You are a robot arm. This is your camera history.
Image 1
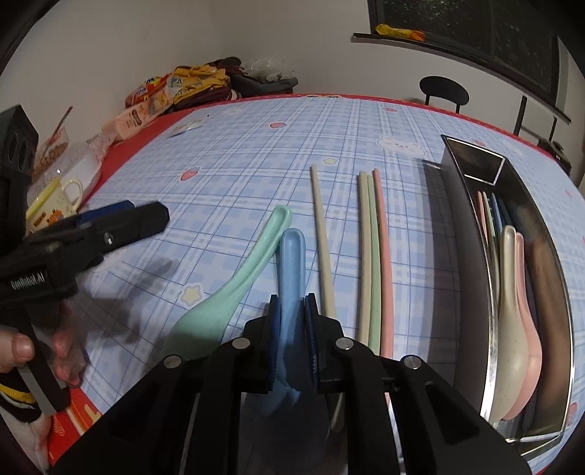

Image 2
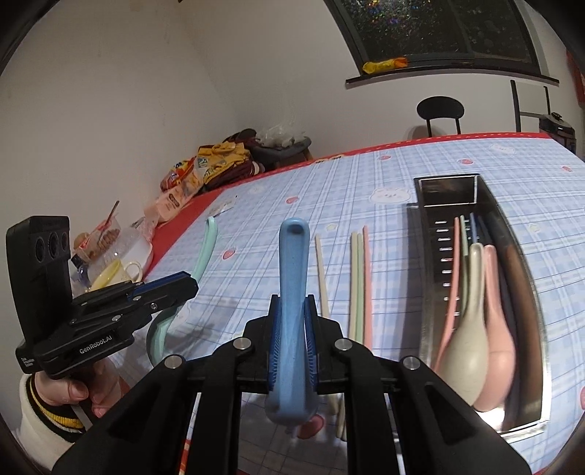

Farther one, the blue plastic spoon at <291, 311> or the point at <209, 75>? Looks like the point at <209, 75>.
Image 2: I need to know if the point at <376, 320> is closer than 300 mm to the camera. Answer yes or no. Yes
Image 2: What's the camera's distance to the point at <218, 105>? Its depth is about 1163 mm.
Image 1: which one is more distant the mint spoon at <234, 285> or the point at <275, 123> The point at <275, 123> is further.
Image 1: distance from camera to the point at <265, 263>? About 156 mm from the camera.
